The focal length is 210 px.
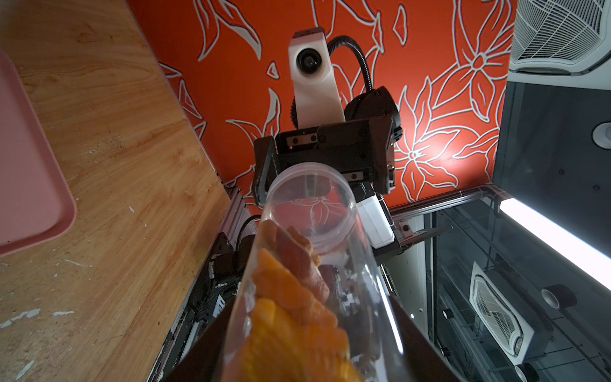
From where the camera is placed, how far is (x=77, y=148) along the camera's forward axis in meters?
0.295

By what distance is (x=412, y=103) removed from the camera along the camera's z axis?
668 millimetres

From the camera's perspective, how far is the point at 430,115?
0.687m

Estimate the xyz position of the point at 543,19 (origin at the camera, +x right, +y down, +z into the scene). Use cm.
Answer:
(157.1, -103.8, 142.4)

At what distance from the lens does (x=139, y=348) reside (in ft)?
1.007

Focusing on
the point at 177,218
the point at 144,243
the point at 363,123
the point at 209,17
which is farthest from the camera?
the point at 209,17

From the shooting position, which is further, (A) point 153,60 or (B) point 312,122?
(A) point 153,60

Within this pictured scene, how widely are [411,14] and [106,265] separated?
2.635ft

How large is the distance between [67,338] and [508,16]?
1.043 m

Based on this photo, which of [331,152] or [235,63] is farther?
[235,63]

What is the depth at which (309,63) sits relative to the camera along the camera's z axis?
204 millimetres

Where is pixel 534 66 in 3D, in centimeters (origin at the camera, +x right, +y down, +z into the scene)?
(168.1, -82.5, 158.6)

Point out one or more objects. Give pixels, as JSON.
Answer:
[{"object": "cookies", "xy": [284, 297]}]

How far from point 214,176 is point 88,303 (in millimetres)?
402

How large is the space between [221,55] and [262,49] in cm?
11.4

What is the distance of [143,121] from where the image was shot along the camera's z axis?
422mm

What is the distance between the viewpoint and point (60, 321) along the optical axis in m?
0.235

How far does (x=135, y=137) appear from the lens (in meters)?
0.396
